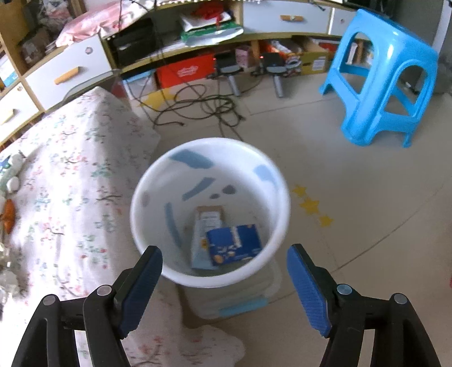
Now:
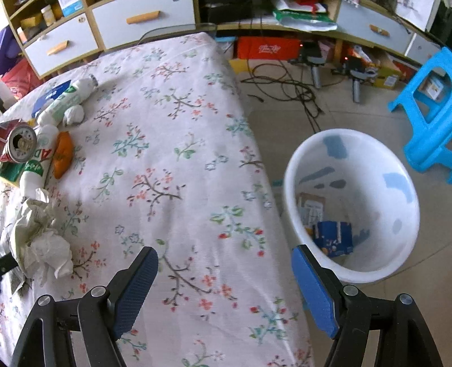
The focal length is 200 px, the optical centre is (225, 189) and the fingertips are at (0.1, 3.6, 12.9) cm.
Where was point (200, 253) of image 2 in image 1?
[72, 269]
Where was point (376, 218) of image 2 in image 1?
[269, 215]
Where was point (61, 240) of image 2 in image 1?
[11, 273]
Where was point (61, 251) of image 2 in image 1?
[12, 280]
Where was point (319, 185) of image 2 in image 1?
[213, 195]
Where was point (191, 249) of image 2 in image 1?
[68, 267]
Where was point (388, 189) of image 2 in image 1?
[263, 182]
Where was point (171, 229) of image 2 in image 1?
[59, 256]
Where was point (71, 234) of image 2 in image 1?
[18, 269]
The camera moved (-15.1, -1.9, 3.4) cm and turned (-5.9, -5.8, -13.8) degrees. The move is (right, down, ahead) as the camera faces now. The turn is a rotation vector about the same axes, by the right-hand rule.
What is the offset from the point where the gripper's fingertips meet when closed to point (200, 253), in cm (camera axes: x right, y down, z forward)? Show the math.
Match in image 1: (72, 269)
Lens distortion: too large to triangulate
Depth ~ 15.5 cm
Right of the camera ~ -2.0 cm
Down from the camera ~ 5.2 cm
From the fingertips = (right, down, depth) - fingertips = (-2.0, 5.2, 15.5) - (0.1, 3.6, 12.9) = (-2.1, 1.6, 2.6) cm
Between the fingers? no
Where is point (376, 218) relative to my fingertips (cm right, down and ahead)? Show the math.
Match in image 1: (269, 215)
Lens distortion: too large to triangulate
Depth ~ 25.0 cm
Right of the camera ~ 24.0 cm
Down from the camera ~ 4.8 cm
From the fingertips = (right, down, depth) - fingertips = (24.0, 4.8, 25.0) - (0.1, 3.6, 12.9) = (23.9, 1.2, 12.1) cm
Between the fingers? no
